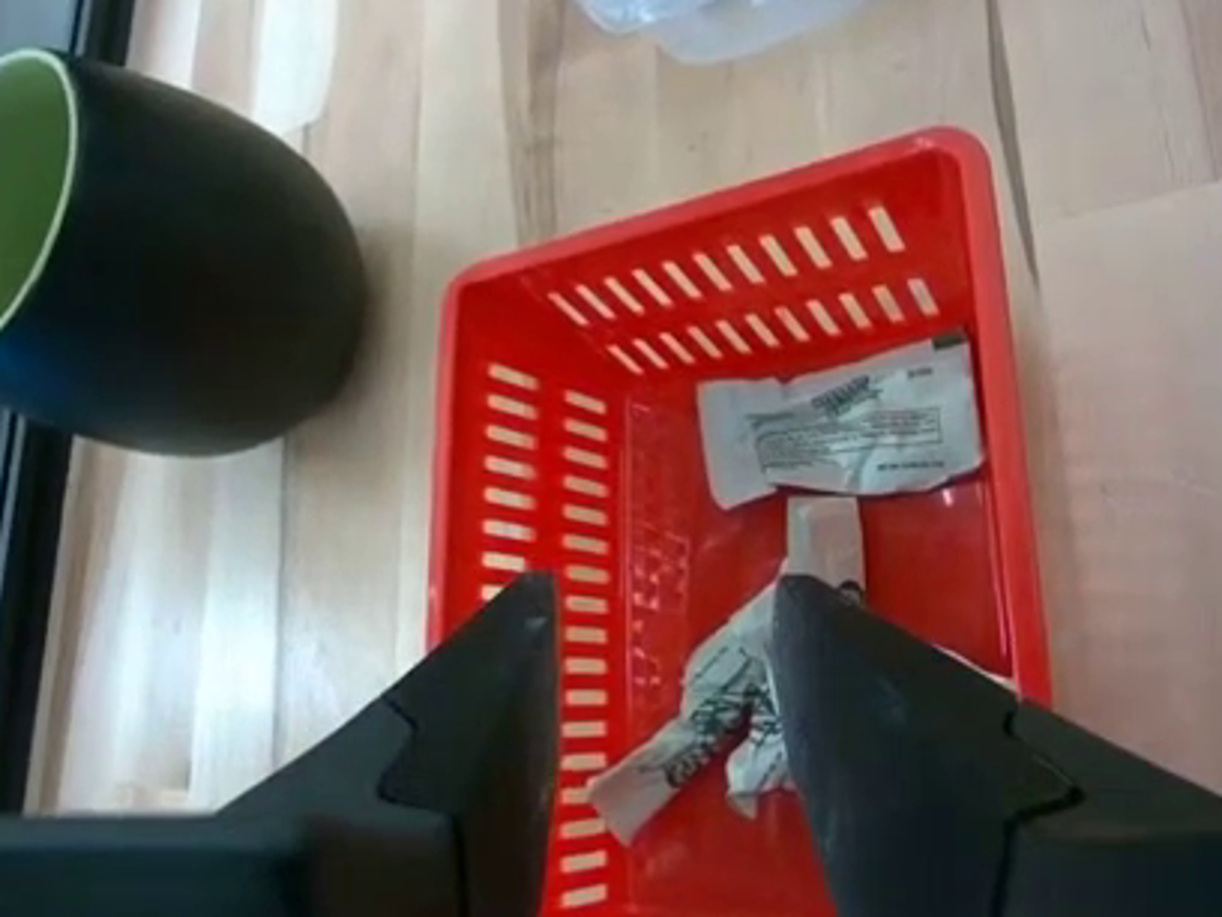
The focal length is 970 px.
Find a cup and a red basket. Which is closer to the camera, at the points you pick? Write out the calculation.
Cup: pixel (130, 286), depth ~ 23.2 cm
Red basket: pixel (828, 262), depth ~ 18.8 cm
Depths: 18.8 < 23.2
Answer: red basket
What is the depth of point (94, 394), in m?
0.24
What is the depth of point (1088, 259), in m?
0.20
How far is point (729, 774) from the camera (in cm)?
20.4
